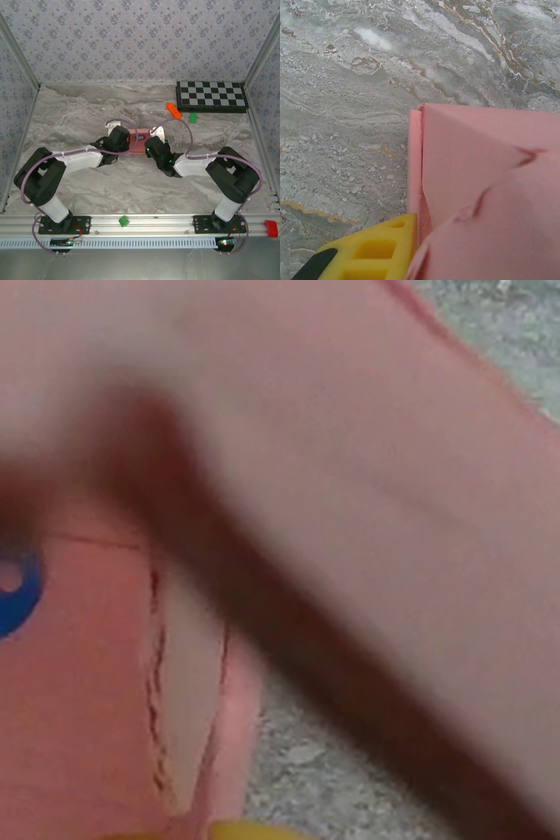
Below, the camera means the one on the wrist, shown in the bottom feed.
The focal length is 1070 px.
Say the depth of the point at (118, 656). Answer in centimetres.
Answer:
16.8 cm
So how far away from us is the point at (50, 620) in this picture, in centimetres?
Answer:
16.9 cm
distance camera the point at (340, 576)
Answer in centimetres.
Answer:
6.0 cm
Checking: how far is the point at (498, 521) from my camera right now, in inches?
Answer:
2.5 in
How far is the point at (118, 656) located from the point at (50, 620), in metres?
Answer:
0.012 m
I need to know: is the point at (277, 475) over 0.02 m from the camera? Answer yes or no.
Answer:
Yes
